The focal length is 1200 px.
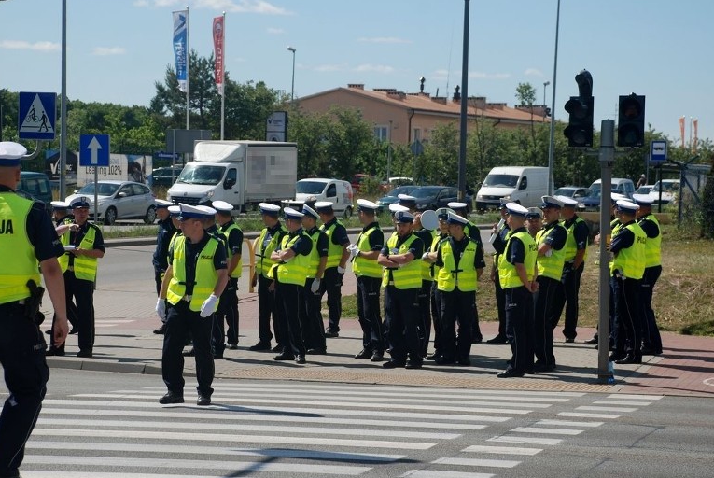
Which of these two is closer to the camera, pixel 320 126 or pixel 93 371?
pixel 93 371

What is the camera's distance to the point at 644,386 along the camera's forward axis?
43.0 feet

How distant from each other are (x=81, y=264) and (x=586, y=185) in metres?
59.0

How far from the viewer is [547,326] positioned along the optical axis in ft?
47.3

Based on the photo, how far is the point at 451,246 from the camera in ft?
47.2

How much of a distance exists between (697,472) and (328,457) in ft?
8.25

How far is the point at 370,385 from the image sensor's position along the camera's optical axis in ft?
43.3

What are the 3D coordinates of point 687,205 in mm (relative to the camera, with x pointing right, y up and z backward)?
(9312, 934, -33828)

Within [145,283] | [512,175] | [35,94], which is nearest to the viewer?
[35,94]

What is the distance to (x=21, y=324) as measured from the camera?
662 centimetres

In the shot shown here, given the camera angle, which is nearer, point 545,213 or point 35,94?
point 545,213

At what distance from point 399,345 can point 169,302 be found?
4.34m

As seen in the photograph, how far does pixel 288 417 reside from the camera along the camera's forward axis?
1022 centimetres

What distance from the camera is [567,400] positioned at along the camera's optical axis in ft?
39.3

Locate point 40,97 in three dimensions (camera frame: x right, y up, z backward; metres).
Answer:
(-5.06, 2.26, -19.18)

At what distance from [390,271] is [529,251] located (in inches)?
68.1

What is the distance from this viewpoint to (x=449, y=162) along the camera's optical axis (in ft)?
215

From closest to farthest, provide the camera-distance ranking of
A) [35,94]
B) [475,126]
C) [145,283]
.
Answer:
[35,94]
[145,283]
[475,126]

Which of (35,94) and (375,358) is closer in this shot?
(375,358)

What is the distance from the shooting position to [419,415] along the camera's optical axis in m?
10.5

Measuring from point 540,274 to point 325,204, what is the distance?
3346mm

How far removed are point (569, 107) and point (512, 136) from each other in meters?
58.4

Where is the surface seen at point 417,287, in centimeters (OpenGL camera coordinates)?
(72, -57, -1428)
